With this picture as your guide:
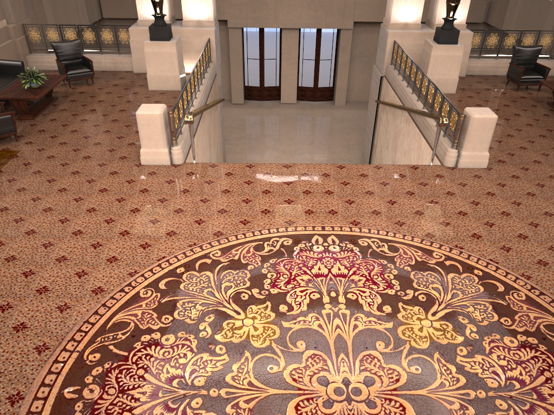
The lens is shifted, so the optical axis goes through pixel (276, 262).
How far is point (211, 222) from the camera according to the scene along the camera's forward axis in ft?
19.7

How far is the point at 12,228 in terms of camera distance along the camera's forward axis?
5.82m

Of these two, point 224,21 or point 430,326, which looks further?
point 224,21

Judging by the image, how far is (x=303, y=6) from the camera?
16427mm

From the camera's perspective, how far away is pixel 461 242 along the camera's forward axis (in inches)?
224

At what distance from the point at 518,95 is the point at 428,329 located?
8.09 m

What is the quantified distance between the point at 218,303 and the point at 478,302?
2.64 meters

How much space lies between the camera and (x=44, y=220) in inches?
236

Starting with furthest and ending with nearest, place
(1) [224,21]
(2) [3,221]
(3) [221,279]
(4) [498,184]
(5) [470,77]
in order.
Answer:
(1) [224,21]
(5) [470,77]
(4) [498,184]
(2) [3,221]
(3) [221,279]

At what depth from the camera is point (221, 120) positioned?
12.4 meters

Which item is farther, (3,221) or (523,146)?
(523,146)

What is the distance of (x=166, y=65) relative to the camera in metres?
9.98

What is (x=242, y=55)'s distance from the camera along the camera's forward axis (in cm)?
1758

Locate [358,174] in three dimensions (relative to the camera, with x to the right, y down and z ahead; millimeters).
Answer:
(1225, -1307, 7122)

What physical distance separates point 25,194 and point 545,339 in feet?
21.3

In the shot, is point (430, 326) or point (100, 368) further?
point (430, 326)

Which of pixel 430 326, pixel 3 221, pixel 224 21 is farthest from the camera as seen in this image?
pixel 224 21

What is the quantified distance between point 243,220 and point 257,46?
1380 cm

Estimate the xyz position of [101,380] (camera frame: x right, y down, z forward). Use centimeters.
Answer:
(-147, 99, 399)

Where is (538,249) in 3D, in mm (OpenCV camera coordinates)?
(3076, -150, 5605)

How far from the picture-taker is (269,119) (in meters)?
17.3

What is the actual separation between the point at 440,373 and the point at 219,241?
2.87 metres

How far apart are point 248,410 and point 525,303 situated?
3042mm
